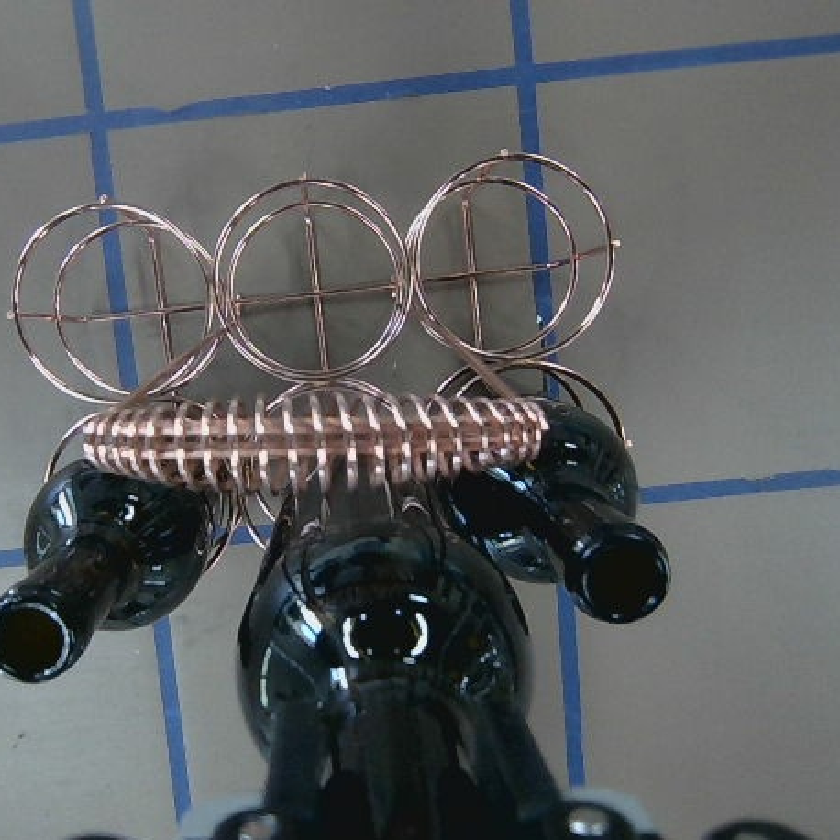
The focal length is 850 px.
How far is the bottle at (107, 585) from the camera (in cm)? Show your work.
True size ≈ 5.8 cm
Endpoints: (24, 553), (169, 610)
Apparent size = √((169 − 24)² + (610 − 553)²) = 156 px
Distance = focal length × true size ÷ apparent size = 850 × 5.8 ÷ 156 = 31.6 cm
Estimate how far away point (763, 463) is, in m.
0.49
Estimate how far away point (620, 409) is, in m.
0.48
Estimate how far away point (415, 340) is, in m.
0.48
